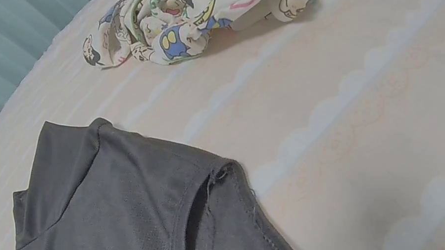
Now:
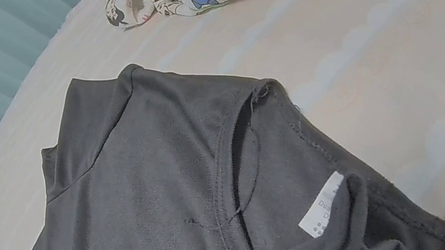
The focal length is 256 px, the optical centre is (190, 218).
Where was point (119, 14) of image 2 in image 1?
[95, 54]
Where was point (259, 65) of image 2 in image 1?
[222, 137]
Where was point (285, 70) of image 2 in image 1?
[247, 146]
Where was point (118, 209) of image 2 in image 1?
out of view
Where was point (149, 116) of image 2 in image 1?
[113, 178]
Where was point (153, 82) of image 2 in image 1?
[118, 143]
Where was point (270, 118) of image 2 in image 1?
[227, 200]
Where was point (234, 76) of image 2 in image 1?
[196, 148]
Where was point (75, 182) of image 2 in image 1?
[43, 234]
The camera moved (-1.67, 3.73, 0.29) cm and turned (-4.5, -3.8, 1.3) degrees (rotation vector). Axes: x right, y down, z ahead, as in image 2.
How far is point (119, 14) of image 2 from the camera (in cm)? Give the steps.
In image 1: (95, 54)
Lens distortion: too large to triangulate
Estimated depth ≈ 28.6 cm
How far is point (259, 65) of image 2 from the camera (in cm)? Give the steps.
In image 1: (222, 137)
Lens distortion: too large to triangulate
Estimated depth ≈ 16.1 cm
